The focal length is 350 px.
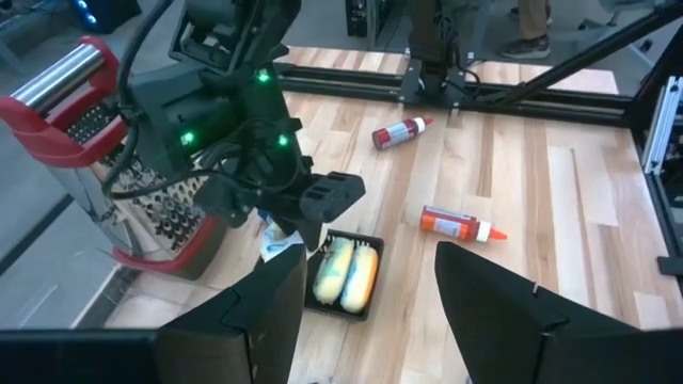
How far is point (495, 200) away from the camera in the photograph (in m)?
0.56

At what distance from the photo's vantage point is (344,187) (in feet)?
1.04

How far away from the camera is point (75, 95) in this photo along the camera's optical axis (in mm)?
353

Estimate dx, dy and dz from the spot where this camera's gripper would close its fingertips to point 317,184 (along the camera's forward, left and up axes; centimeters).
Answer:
(22.3, 3.5, 3.0)

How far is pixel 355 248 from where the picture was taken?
472mm

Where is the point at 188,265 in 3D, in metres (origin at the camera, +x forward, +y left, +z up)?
(0.471, 0.212, -0.096)

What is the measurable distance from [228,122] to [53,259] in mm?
1832

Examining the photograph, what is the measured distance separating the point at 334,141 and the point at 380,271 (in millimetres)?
298

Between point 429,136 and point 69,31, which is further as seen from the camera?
point 69,31

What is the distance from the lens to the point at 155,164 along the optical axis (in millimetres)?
277

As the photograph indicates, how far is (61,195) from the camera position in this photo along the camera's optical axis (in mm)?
1862

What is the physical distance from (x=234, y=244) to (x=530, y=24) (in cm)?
250.3

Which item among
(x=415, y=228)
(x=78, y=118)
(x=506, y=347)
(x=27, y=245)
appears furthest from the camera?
(x=27, y=245)

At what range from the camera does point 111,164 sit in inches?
13.43

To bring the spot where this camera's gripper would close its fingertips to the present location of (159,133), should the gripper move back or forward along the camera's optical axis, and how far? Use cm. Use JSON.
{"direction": "forward", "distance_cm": 14.3}

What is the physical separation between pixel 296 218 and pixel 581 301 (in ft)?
1.28

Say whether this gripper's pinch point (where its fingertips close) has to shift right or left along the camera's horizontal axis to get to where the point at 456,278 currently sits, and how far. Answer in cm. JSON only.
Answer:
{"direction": "right", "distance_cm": 1.9}

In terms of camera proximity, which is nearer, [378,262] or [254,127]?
[254,127]

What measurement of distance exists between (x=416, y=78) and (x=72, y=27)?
4065 mm

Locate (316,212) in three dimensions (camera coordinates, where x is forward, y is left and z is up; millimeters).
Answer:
(308, 24, -16)

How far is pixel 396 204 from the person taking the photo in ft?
1.89

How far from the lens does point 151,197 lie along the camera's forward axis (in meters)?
0.39

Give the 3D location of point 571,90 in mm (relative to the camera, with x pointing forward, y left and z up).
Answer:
(713, -475, 219)

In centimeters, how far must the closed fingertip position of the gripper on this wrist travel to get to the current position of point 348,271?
32.2

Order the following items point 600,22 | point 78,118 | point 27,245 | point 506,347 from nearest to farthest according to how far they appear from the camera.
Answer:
point 506,347 < point 78,118 < point 27,245 < point 600,22

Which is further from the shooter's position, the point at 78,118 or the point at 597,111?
the point at 597,111

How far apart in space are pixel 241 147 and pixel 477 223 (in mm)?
348
